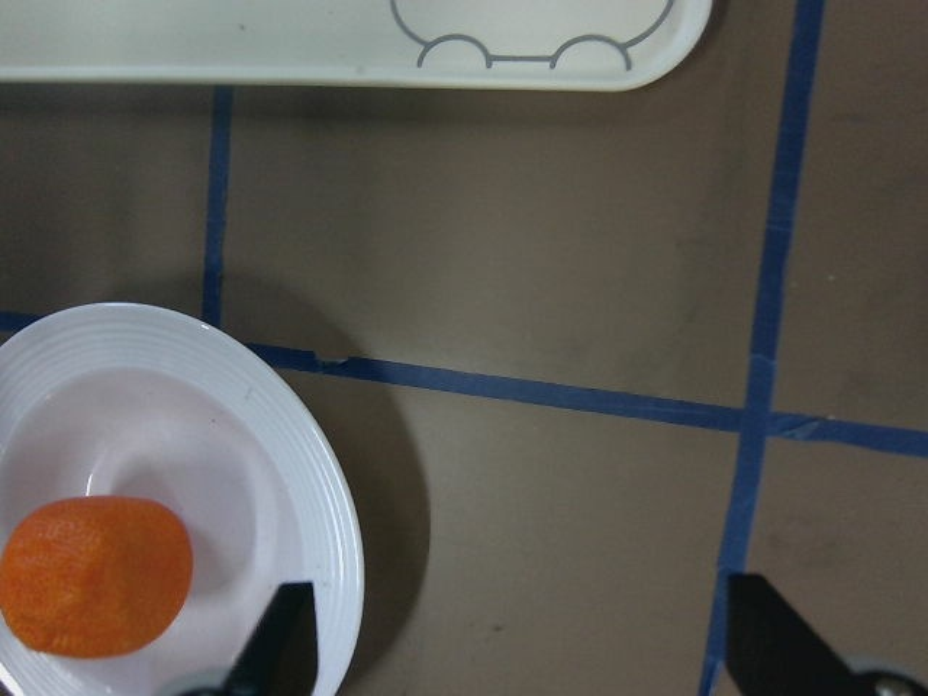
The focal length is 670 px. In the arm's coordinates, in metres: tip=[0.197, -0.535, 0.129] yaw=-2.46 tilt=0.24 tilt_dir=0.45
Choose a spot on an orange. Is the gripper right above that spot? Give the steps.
Orange: pixel (97, 566)
Spot straight below the gripper: (566, 474)
Gap right in the picture ≈ -0.191 m
Gap up in the picture ≈ -0.036 m
Picture right, in the arm's axes = (cos(yaw), sin(yaw)) = (cos(-2.46), sin(-2.46)) = (-0.777, -0.630)
Picture up, in the arm's axes = (-sin(yaw), cos(yaw)) = (0.630, -0.777)
Move = gap right × picture right + gap up × picture up = -0.191 × (-0.777, -0.630) + (-0.036) × (0.630, -0.777) = (0.126, 0.148) m
Goal = tip + move = (0.197, -0.535) + (0.126, 0.148) = (0.323, -0.387) m
Length of the move = √(0.126² + 0.148²) = 0.194 m
Lined up (within 0.02 m)? 0.194 ≥ 0.02, so no
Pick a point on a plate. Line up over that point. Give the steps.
Plate: pixel (131, 399)
Spot straight below the gripper: (566, 474)
Gap right in the picture ≈ -0.197 m
Gap up in the picture ≈ 0.031 m
Picture right, in the arm's axes = (cos(yaw), sin(yaw)) = (cos(-2.46), sin(-2.46)) = (-0.777, -0.630)
Picture up, in the arm's axes = (-sin(yaw), cos(yaw)) = (0.630, -0.777)
Move = gap right × picture right + gap up × picture up = -0.197 × (-0.777, -0.630) + 0.031 × (0.630, -0.777) = (0.173, 0.100) m
Goal = tip + move = (0.197, -0.535) + (0.173, 0.100) = (0.370, -0.435) m
Length of the move = √(0.173² + 0.100²) = 0.200 m
Already lined up (within 0.02 m)? 0.200 ≥ 0.02, so no
